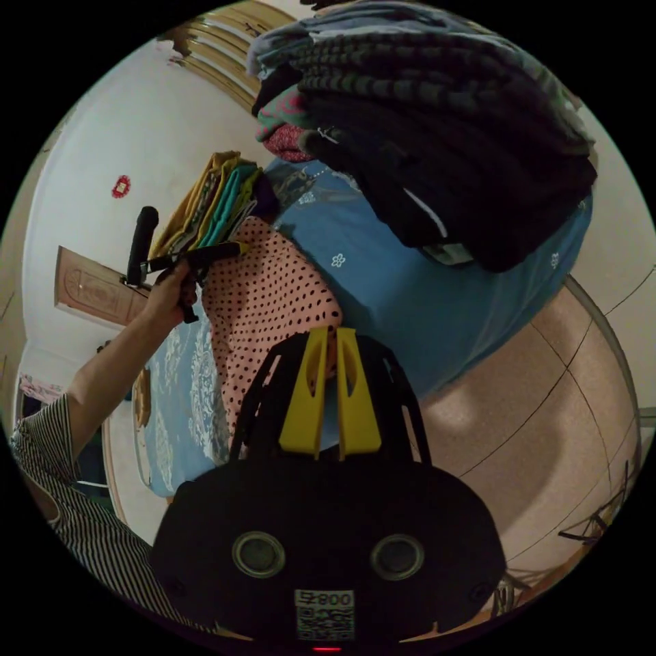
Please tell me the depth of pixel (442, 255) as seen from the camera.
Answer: 7.6 in.
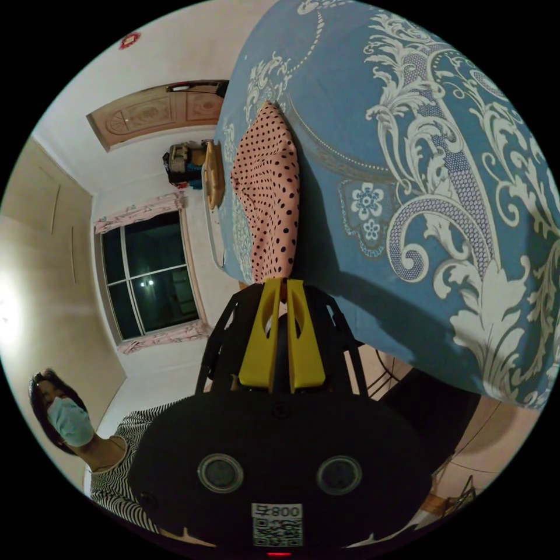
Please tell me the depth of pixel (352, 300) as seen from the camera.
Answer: 8.6 in.
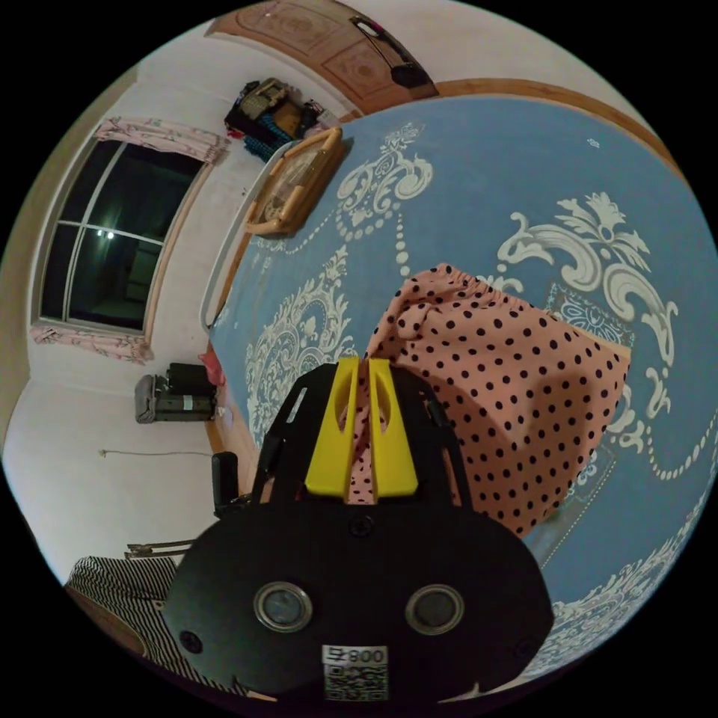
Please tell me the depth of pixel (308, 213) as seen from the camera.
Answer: 20.3 in.
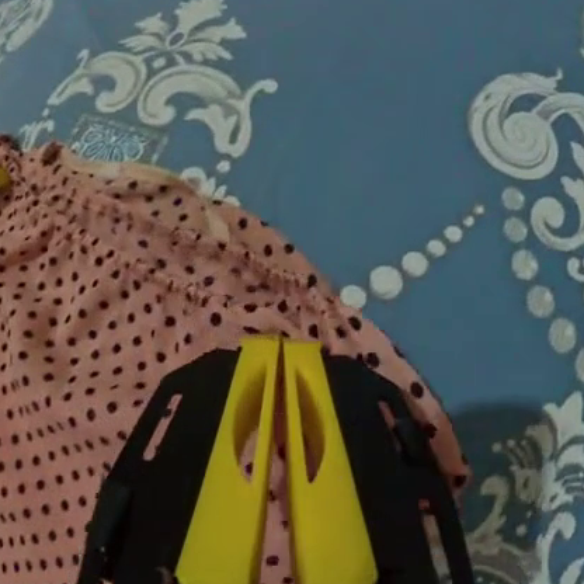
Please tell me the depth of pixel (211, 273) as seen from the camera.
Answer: 10.4 in.
